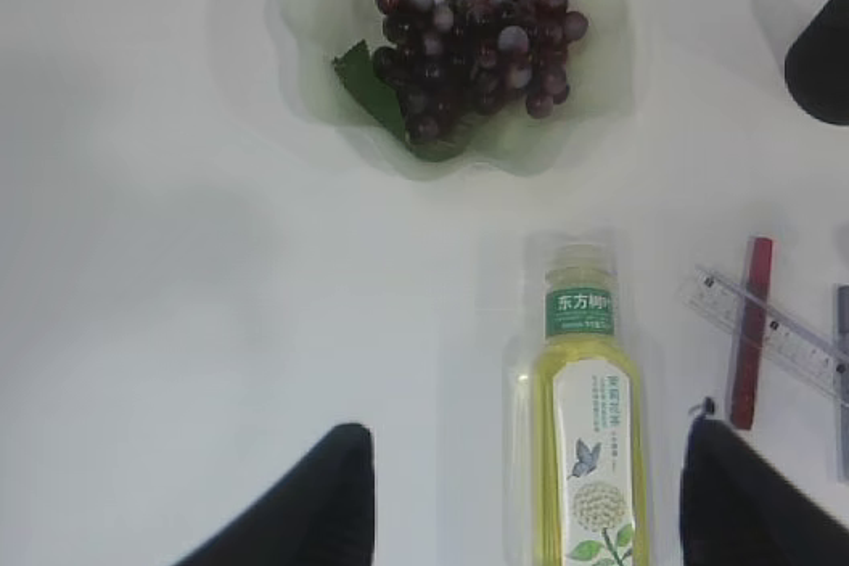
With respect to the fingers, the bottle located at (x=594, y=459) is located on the right.
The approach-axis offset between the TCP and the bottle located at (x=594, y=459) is 26.0 cm.
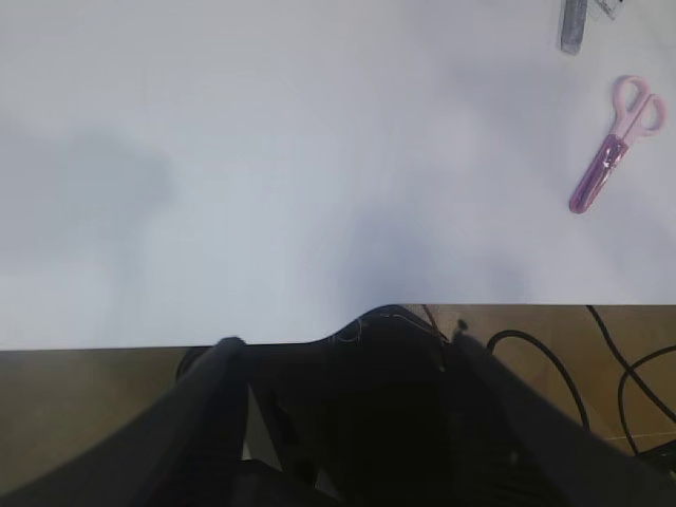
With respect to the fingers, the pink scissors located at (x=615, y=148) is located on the right.
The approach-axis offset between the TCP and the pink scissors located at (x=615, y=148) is 30.5 cm.
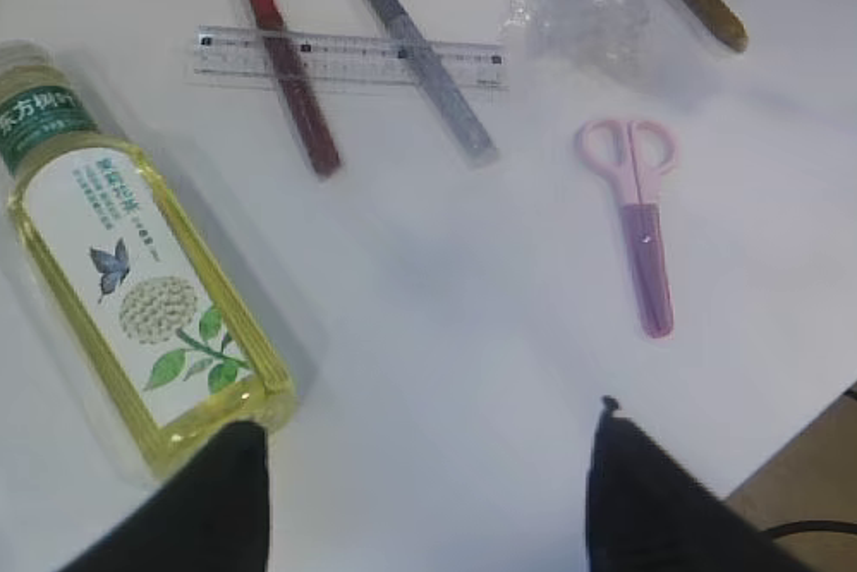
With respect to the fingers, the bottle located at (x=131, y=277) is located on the left.
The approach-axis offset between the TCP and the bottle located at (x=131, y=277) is 19.2 cm.
